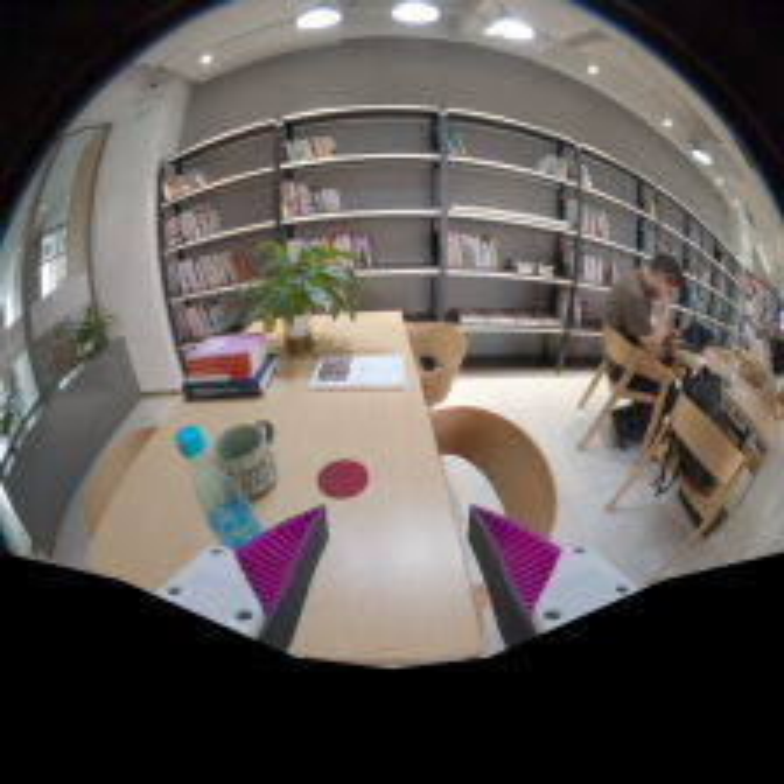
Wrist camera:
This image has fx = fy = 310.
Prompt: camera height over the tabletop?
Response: 38.3 cm

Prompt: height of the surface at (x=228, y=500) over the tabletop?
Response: 14.1 cm

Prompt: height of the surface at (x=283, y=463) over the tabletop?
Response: 0.0 cm

